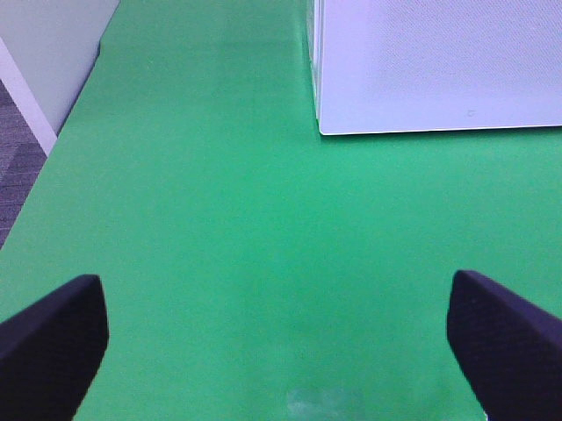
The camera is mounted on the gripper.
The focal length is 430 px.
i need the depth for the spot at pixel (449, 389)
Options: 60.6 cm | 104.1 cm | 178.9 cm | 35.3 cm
35.3 cm
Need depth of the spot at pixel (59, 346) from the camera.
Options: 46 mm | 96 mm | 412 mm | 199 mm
96 mm
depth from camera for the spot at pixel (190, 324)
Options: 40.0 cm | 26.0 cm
40.0 cm
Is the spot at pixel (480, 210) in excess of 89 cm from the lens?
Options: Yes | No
No
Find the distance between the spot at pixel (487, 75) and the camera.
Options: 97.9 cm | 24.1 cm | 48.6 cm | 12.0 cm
48.6 cm
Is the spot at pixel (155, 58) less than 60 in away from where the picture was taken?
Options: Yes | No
Yes
